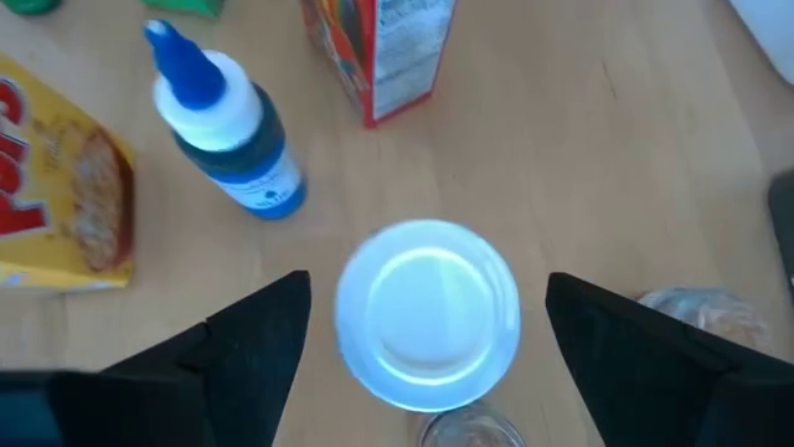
Q: Work out how far the gripper fingertips are from the blue-capped bottle at pixel 216,109. (in mm) Roughly is fine.
A: 81 millimeters
Q: Work out how far the gripper fingertips are from the orange carton at pixel 65,160. (in mm) Roughly is fine.
A: 157 millimeters
